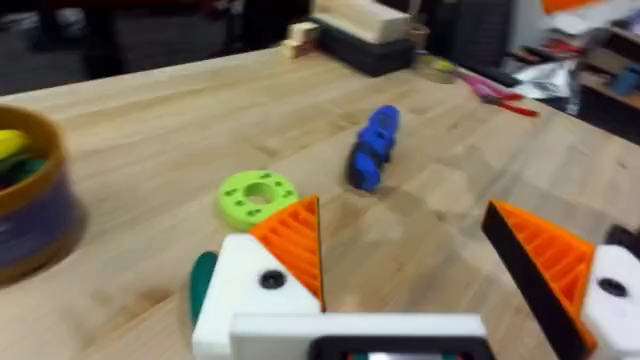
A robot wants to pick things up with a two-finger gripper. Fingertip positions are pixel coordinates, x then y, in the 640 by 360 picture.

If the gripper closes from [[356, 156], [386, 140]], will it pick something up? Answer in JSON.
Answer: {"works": false, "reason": "too_narrow"}

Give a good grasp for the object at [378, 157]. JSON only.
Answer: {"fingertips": [[349, 140], [396, 156]]}

